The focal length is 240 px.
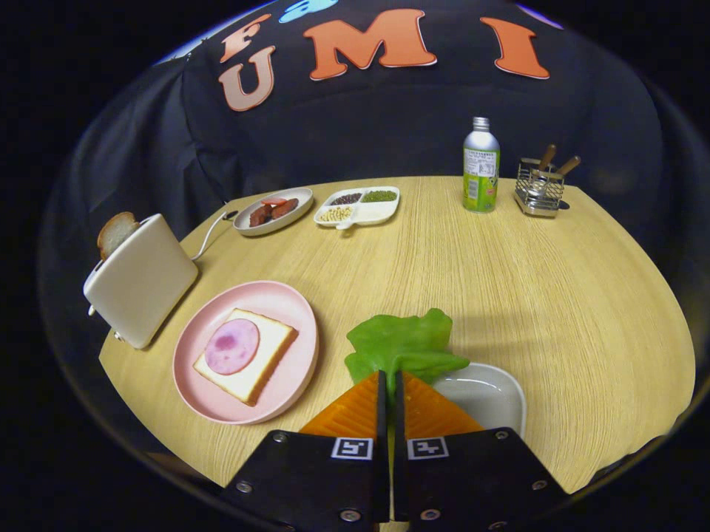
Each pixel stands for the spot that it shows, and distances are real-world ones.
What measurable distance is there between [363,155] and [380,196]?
0.303 m

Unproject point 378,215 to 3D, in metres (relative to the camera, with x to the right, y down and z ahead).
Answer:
(0.039, -0.102, 0.417)

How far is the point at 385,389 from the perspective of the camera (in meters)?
0.116

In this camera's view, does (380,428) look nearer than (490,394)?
Yes

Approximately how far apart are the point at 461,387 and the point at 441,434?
0.112 m

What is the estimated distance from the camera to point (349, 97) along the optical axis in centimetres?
53.4

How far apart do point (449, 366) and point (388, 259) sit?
21.0cm

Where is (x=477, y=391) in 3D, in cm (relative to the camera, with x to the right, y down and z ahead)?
(9.5, 11.7, 15.2)

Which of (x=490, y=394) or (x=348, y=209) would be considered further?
(x=348, y=209)

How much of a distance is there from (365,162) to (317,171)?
0.602ft

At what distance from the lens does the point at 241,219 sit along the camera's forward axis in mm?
565

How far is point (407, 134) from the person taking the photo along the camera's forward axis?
1.886ft

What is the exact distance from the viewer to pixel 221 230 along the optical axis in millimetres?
592

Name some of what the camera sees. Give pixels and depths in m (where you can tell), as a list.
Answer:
- round pink plate (203, 328): 0.273 m
- flat bright green lettuce leaf (404, 342): 0.156 m
- cream-coloured toaster (142, 284)
- white rounded rectangular tray (485, 395): 0.147 m
- round pink ham slice (231, 346): 0.224 m
- browned bread slice (115, 231)

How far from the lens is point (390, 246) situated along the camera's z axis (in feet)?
1.170

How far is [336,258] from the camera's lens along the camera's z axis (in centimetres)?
36.1

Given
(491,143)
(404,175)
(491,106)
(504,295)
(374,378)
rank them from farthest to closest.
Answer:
(404,175)
(491,106)
(491,143)
(504,295)
(374,378)

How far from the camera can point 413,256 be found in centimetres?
32.6
